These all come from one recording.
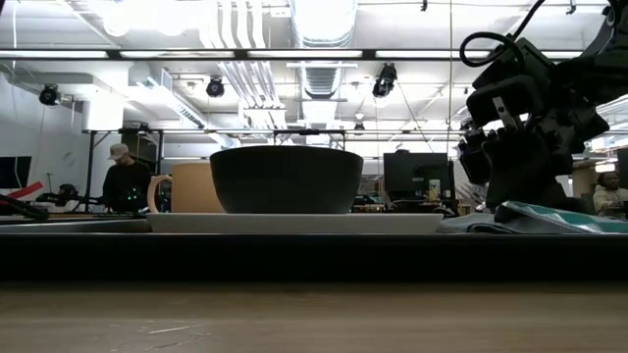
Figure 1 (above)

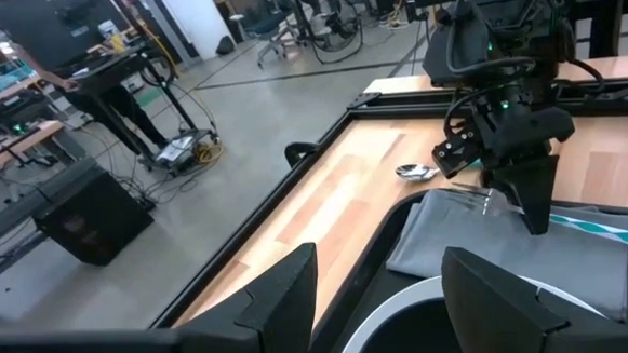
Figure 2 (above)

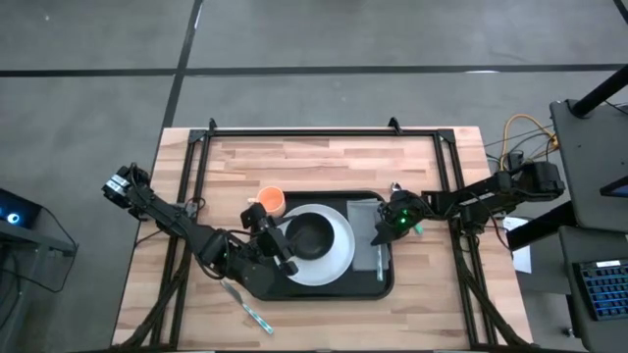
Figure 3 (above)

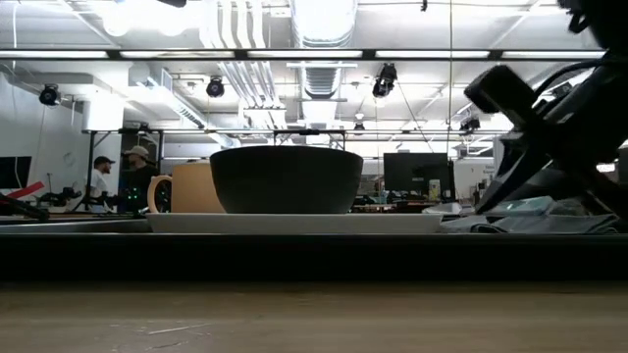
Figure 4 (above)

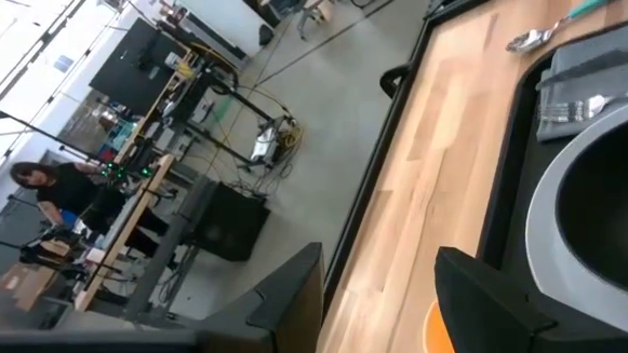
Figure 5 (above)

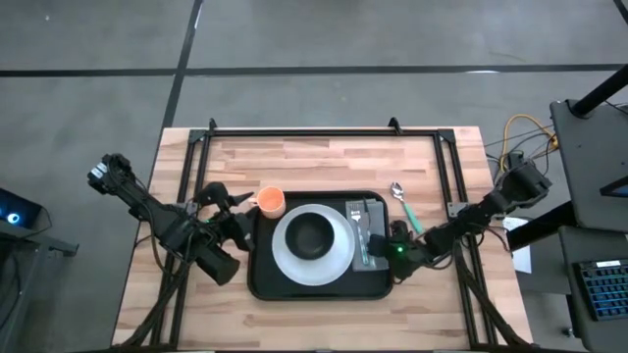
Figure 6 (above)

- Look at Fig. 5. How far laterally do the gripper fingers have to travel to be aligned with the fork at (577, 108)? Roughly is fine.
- right: 248mm
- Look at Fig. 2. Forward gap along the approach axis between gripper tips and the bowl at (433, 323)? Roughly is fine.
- 148mm
